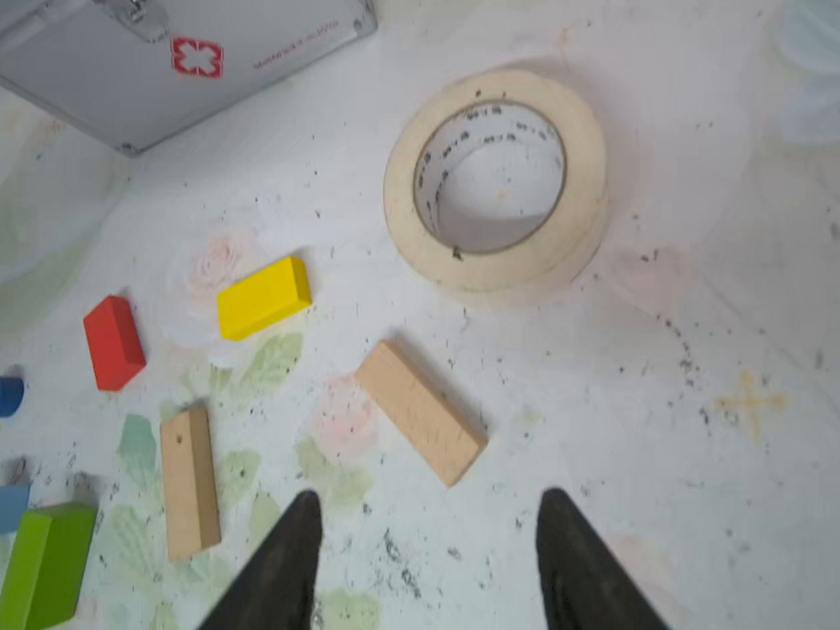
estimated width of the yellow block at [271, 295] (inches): 1.3
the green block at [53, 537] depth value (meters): 0.278
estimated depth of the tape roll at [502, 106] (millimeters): 239
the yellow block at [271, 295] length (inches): 2.6
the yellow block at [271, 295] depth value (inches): 11.1
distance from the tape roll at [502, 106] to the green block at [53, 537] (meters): 0.363
